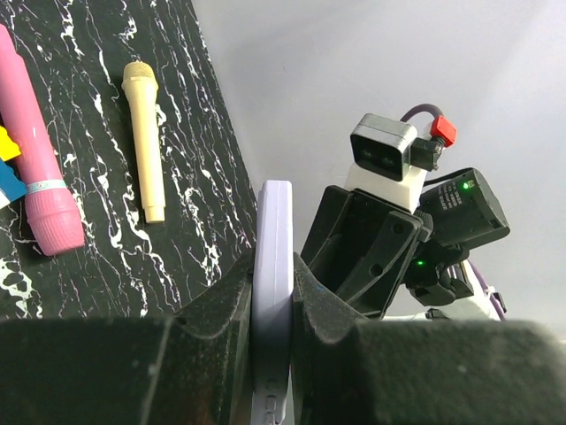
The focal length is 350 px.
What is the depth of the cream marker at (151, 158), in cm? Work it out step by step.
Real size ~ 23.3 cm
Endpoints: (135, 61), (162, 222)
Size in the image = sqrt((162 - 135)**2 + (222 - 61)**2) = 163 px
Depth = focal length * real size / size in the image = 350 * 23.3 / 163 = 50.0 cm
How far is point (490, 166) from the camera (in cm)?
67.1
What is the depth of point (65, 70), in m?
0.423
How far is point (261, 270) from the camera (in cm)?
10.8
